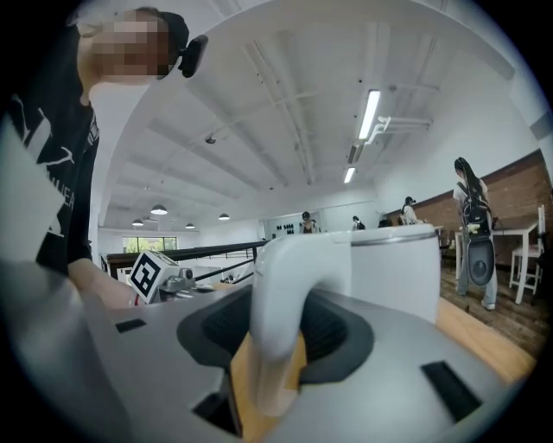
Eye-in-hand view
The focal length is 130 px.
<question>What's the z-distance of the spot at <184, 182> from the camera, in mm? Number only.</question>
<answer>4773</answer>
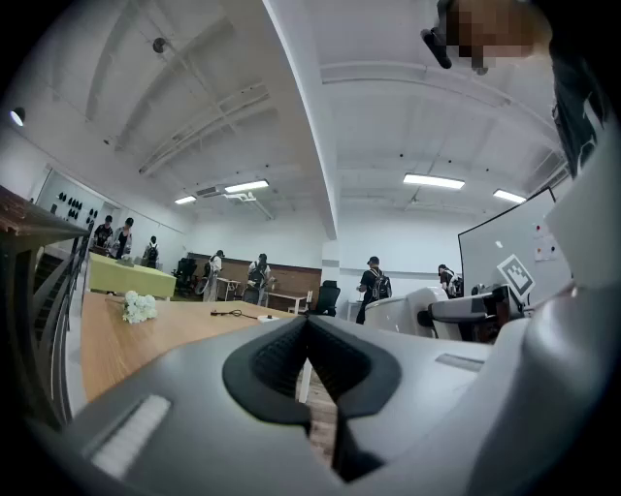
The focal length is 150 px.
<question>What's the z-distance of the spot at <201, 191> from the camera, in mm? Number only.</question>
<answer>3464</answer>
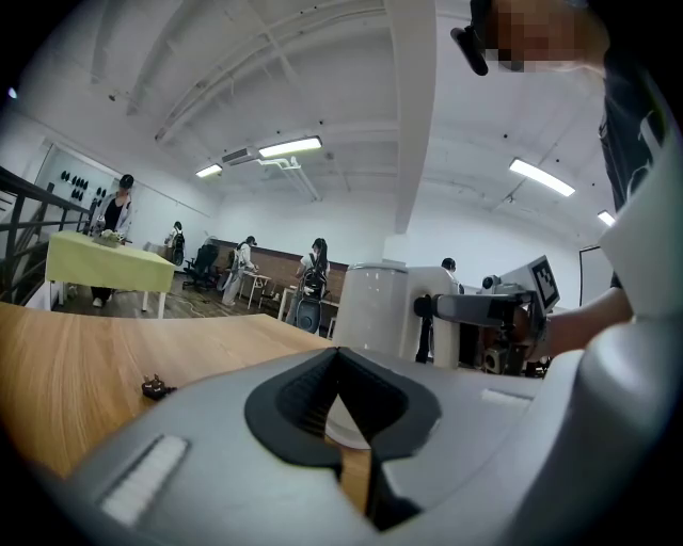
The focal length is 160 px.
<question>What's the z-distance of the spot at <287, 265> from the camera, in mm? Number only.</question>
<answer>3847</answer>
